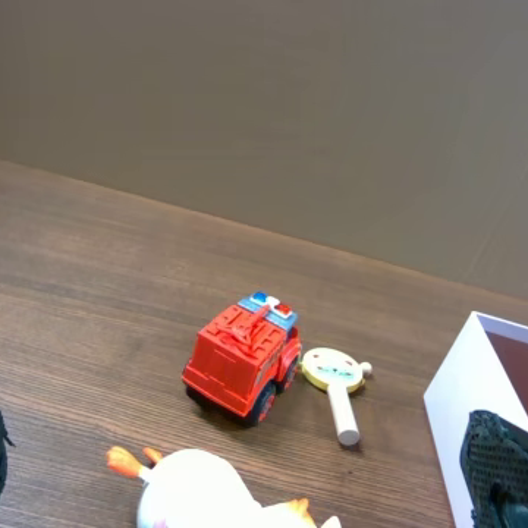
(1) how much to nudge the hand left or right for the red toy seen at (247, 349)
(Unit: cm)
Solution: The left-right offset of the red toy seen at (247, 349) with respect to the end effector is 0.6 centimeters right.
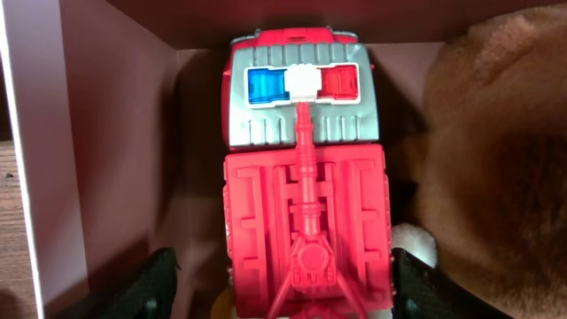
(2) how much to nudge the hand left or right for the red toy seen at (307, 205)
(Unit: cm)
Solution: The left-right offset of the red toy seen at (307, 205) with respect to the end effector is 0.8 centimeters right.
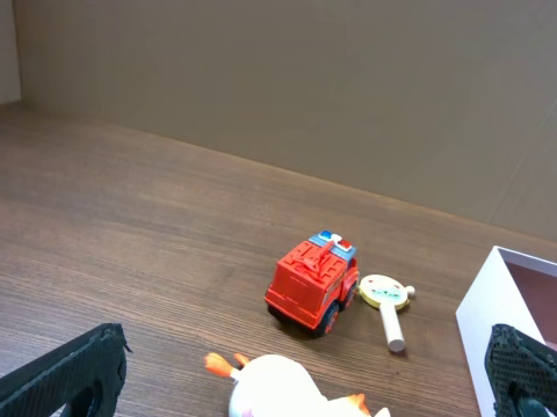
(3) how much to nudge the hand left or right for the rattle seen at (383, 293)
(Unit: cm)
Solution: The left-right offset of the rattle seen at (383, 293) with respect to the end effector is 7.7 centimeters right.
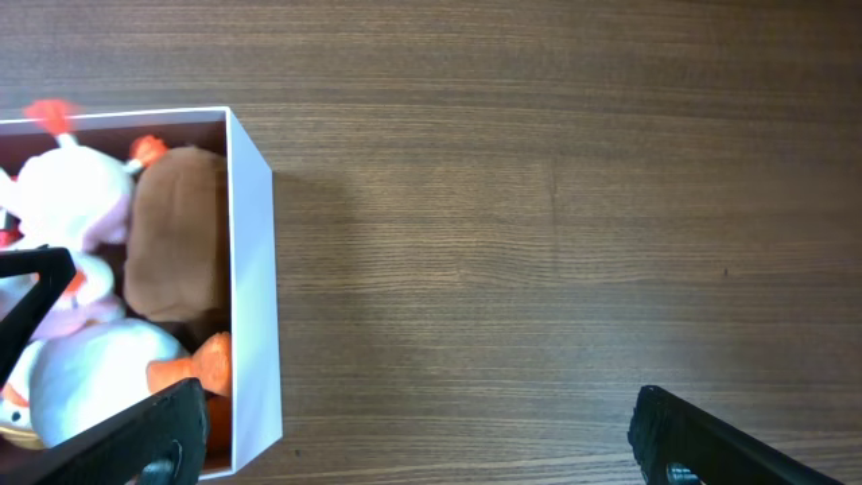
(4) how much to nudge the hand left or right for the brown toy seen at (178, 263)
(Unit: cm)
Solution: The left-right offset of the brown toy seen at (178, 263) with respect to the end effector is 13.3 centimeters left.
